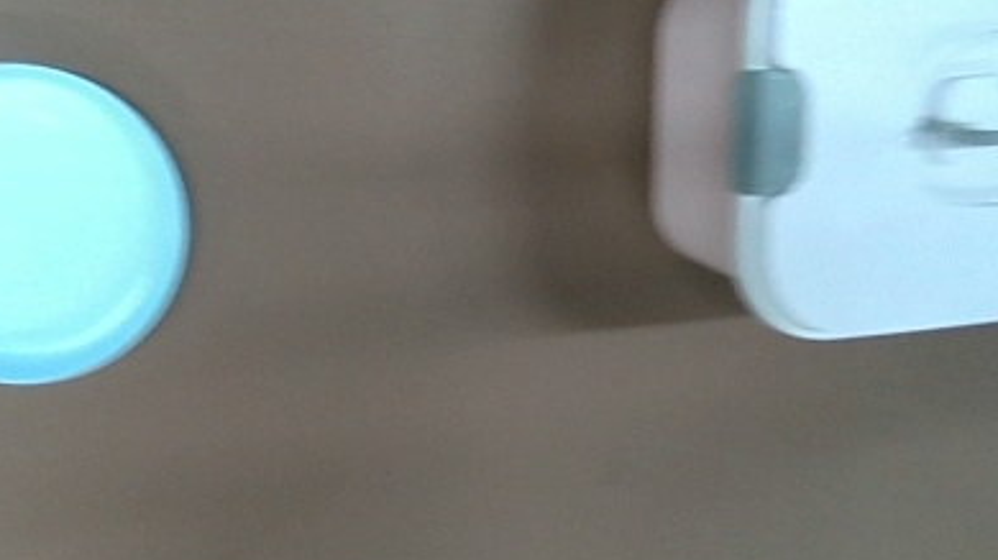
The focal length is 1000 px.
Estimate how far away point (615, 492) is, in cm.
72.1
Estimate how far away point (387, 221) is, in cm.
63.7
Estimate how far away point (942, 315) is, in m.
0.57
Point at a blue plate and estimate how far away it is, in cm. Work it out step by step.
Pixel: (16, 221)
Endpoints: (15, 65), (15, 384)
Size in the image = 384 − 65 = 319 px
Actual size ≈ 18.5 cm
Depth = focal length × actual size ÷ size in the image = 1000 × 18.5 ÷ 319 = 58.0 cm
